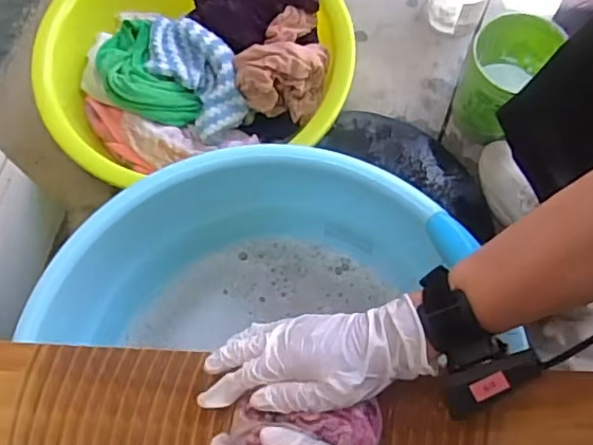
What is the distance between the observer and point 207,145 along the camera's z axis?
710 millimetres

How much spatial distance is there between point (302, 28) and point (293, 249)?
259 millimetres

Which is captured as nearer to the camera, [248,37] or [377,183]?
[377,183]

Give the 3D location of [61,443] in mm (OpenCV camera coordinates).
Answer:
(-184, 173, 490)

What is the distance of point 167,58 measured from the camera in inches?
27.77

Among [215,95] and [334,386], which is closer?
[334,386]

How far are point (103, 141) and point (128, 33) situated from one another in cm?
13.8

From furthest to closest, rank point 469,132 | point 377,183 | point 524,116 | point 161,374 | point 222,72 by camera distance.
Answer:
1. point 469,132
2. point 222,72
3. point 524,116
4. point 377,183
5. point 161,374

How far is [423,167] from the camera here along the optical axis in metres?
0.78

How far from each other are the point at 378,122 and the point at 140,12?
34.2 cm

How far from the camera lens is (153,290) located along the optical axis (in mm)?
655

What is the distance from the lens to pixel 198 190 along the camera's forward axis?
0.59 meters

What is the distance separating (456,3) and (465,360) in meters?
0.53

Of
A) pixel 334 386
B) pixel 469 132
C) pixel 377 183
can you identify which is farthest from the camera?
pixel 469 132

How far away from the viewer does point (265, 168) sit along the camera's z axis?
23.08 inches

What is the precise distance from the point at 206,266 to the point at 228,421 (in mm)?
220

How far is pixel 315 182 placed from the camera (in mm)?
601

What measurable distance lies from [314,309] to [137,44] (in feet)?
1.23

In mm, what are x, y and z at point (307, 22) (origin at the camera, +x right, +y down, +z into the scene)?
(12, -235, 726)

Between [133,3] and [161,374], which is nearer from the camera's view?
[161,374]

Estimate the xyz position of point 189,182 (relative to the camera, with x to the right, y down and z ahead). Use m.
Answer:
(-0.100, -0.038, 0.580)

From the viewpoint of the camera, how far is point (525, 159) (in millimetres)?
657

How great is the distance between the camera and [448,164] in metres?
0.79
